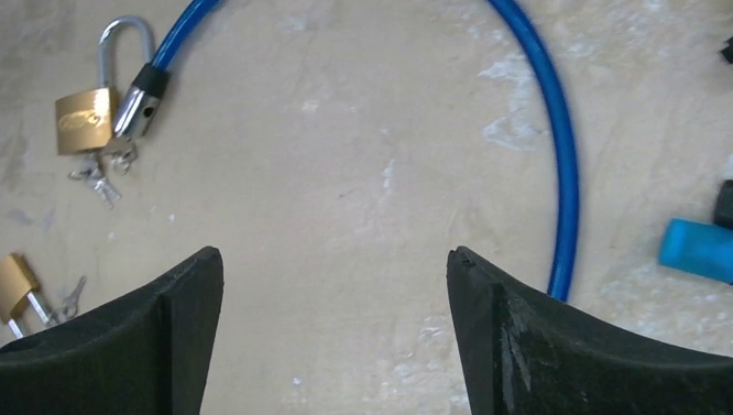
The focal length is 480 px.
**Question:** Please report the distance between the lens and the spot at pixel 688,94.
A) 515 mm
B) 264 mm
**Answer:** B

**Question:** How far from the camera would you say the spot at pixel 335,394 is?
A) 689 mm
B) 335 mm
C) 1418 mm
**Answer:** B

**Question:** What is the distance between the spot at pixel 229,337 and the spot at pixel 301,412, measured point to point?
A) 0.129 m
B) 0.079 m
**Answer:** B

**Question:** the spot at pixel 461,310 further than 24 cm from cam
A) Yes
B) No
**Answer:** B

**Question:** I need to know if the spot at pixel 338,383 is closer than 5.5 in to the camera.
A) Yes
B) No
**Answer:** B

